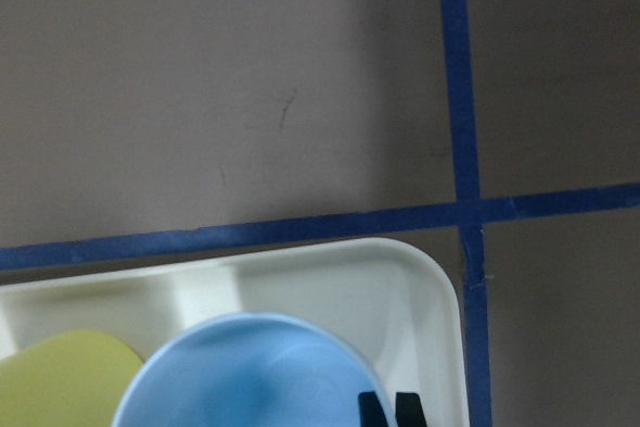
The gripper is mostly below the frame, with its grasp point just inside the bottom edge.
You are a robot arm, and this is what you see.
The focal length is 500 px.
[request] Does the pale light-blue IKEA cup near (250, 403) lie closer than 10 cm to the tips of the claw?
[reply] Yep
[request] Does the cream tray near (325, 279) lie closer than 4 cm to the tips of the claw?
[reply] Nope
